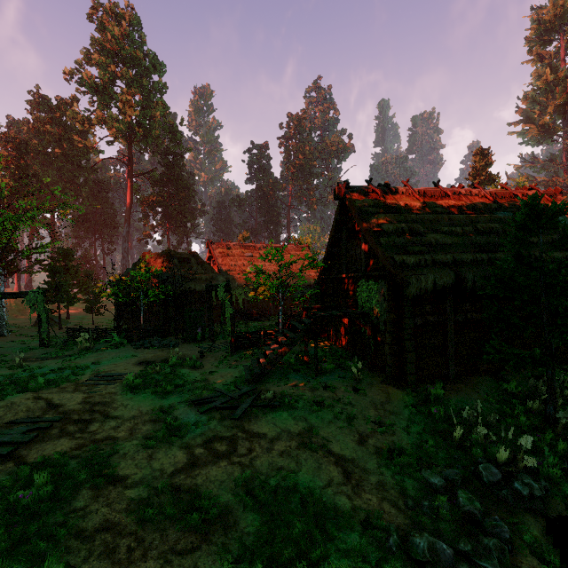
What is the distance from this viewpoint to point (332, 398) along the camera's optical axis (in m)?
8.76

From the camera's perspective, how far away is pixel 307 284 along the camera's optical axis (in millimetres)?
30781

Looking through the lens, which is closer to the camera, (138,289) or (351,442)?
(351,442)

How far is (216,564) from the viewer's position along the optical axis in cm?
402

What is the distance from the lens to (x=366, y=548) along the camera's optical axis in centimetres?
436

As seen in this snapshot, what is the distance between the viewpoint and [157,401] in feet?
29.4

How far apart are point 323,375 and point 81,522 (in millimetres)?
7545

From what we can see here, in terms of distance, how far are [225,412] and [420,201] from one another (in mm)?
11898

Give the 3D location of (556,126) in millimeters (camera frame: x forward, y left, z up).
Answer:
(68312, -65431, 37892)

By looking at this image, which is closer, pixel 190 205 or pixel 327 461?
pixel 327 461

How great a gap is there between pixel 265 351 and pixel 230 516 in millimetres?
6364

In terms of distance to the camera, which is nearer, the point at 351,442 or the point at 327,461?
the point at 327,461

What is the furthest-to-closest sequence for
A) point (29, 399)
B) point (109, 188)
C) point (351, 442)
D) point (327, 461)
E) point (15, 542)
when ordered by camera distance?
point (109, 188)
point (29, 399)
point (351, 442)
point (327, 461)
point (15, 542)

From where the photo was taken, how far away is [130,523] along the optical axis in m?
4.50

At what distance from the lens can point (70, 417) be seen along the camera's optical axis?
803cm

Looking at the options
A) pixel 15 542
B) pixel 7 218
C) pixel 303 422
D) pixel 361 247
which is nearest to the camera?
pixel 15 542

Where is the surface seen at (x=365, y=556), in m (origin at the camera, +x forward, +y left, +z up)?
(4.23, -1.21, -4.06)

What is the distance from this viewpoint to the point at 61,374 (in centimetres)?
1171

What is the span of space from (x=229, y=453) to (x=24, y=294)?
18.8 m

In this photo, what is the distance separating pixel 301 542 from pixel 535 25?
10164 cm

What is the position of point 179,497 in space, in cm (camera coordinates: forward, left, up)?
(498, 183, -374)

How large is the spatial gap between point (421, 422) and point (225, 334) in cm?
1348

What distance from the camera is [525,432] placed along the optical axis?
7.46 metres
